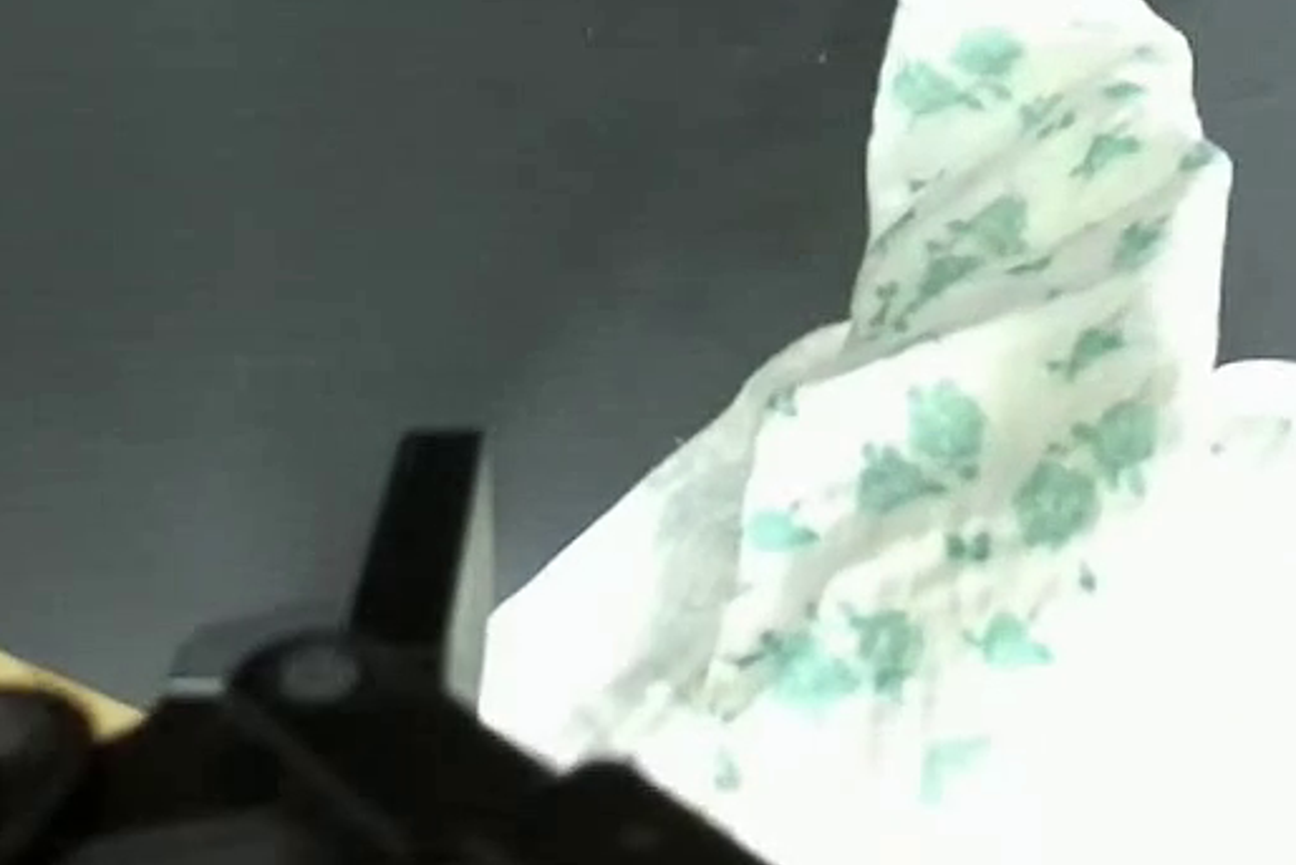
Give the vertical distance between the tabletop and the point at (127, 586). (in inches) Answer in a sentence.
It's 0.0 in up.
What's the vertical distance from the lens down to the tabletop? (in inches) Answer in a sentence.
The camera is at 15.1 in.
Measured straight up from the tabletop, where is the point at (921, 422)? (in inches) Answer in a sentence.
It's 5.8 in up.
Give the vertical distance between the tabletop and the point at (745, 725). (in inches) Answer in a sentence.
It's 7.1 in up.
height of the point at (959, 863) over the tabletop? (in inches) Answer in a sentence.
Its height is 8.0 in.
